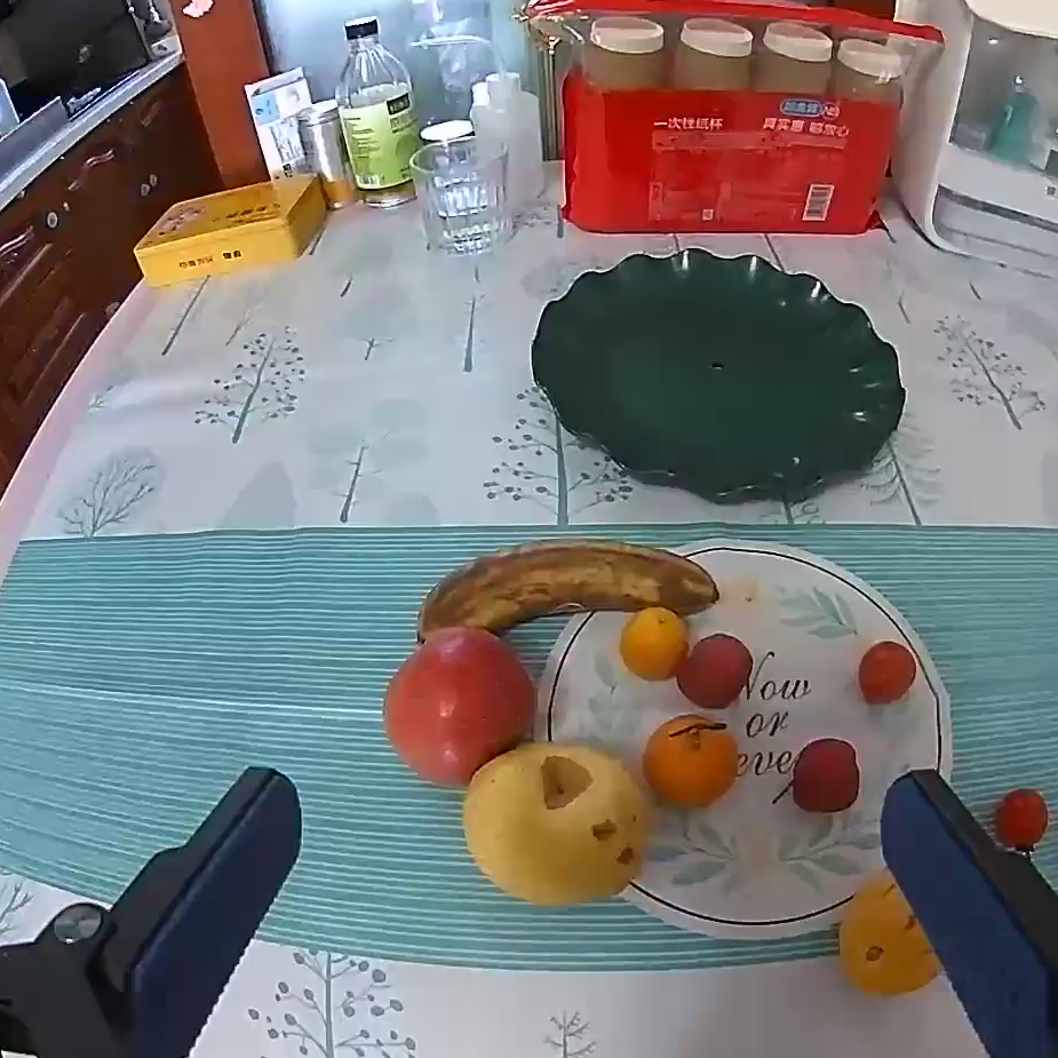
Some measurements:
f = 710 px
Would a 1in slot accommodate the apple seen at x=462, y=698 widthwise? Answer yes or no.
no
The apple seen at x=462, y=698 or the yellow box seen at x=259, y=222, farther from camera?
the yellow box
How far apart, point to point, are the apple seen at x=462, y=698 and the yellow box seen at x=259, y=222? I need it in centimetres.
51.6cm
